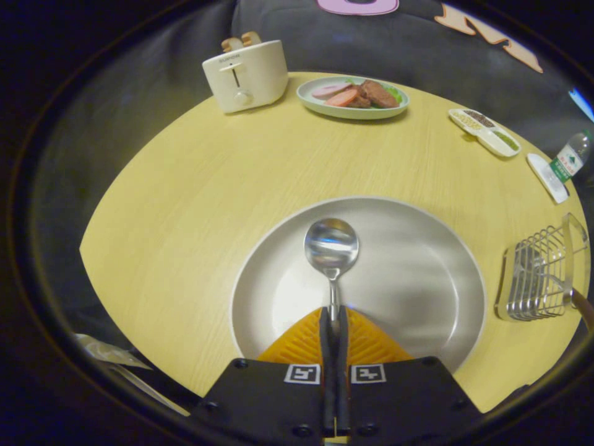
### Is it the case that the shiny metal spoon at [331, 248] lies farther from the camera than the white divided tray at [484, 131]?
no

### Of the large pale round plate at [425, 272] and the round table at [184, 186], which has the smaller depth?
the large pale round plate

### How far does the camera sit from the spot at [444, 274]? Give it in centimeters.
13.9 cm

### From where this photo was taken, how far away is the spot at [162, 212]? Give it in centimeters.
24.9 cm

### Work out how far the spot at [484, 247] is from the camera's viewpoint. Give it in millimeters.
147 mm

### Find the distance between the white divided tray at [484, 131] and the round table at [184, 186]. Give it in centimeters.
53.4 cm

